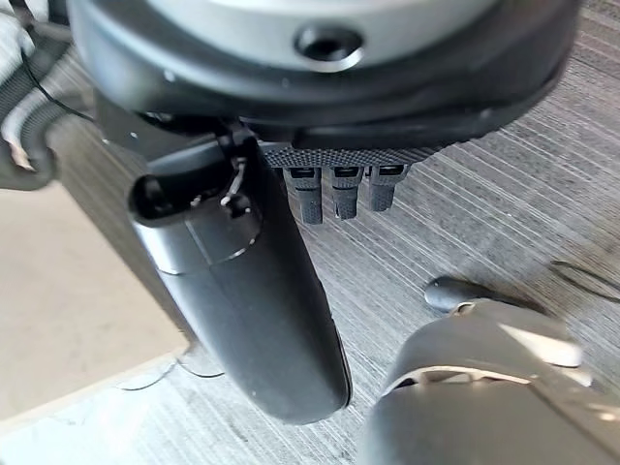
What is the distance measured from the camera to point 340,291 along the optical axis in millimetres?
637

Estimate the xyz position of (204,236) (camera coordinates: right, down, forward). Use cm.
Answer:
(-2.2, -0.1, 6.3)

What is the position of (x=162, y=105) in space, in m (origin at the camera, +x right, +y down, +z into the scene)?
(-0.026, -0.024, 0.052)

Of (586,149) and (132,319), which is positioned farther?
(132,319)

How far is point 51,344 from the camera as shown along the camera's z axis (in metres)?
0.61

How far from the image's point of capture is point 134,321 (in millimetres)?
779

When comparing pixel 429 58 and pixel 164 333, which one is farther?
pixel 164 333

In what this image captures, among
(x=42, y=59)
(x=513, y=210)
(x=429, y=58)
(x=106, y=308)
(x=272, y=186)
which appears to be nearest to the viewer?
(x=429, y=58)

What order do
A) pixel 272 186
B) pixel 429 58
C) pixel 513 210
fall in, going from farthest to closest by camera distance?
pixel 513 210 > pixel 272 186 > pixel 429 58

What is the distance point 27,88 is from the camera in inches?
15.95

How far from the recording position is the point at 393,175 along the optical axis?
0.384ft

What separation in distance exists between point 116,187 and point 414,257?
0.93m

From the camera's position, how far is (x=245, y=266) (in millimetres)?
69

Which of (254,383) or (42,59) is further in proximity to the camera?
(42,59)

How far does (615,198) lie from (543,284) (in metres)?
0.17

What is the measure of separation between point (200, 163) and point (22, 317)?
2.734ft

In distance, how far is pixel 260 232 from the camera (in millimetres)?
68

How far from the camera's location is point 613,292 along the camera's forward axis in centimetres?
46.1

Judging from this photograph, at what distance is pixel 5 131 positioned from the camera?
426 millimetres

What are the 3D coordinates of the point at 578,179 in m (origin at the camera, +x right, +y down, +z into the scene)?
(0.438, -0.102, 0.471)

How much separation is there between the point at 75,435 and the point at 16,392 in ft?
2.85

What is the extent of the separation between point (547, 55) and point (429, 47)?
0.89 inches

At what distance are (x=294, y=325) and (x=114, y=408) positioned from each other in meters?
1.25
